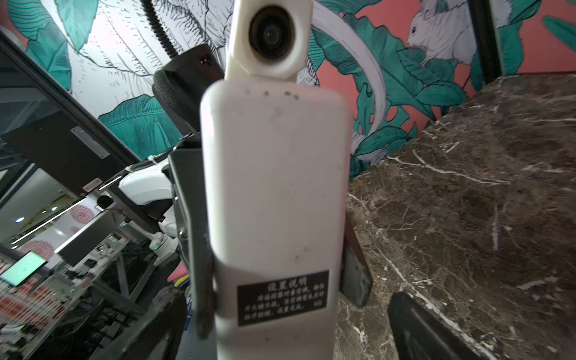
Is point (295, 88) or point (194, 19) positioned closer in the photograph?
point (295, 88)

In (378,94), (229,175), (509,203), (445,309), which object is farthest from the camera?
(378,94)

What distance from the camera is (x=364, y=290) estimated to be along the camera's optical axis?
84 mm

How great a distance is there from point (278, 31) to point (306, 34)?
0.013m

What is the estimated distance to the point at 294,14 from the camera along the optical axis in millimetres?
86

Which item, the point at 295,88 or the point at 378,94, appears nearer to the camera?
the point at 295,88

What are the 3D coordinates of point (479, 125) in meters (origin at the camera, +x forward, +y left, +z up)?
(0.482, -0.464, 0.139)

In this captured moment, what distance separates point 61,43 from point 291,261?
76.8 centimetres

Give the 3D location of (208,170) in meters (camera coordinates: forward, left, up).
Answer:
(0.070, 0.027, 0.005)

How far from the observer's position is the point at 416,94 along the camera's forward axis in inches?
24.38

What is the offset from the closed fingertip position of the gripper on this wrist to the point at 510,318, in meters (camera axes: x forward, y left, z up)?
(0.151, -0.276, -0.099)

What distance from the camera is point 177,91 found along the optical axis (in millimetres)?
162

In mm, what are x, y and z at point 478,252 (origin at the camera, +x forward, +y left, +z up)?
(311, -298, -94)

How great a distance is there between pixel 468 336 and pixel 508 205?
0.704 ft

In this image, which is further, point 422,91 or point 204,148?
point 422,91

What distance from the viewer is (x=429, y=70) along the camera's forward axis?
594 millimetres

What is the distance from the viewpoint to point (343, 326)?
35.8cm

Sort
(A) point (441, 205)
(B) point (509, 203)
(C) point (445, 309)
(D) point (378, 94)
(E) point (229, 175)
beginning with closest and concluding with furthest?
1. (E) point (229, 175)
2. (C) point (445, 309)
3. (B) point (509, 203)
4. (A) point (441, 205)
5. (D) point (378, 94)

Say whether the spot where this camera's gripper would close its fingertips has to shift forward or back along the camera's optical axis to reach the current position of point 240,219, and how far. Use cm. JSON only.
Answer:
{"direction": "back", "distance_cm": 2.2}

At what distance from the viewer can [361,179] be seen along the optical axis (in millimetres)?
623

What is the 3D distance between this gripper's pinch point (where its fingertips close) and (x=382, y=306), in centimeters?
32.7

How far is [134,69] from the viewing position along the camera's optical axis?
527 mm

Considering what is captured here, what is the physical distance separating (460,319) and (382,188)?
12.30 inches

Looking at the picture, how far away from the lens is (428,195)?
437 mm

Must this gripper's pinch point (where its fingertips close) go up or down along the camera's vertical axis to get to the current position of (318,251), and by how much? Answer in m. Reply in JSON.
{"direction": "up", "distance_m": 0.026}

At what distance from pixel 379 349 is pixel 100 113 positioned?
32.62 inches

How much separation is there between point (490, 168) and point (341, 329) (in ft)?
1.330
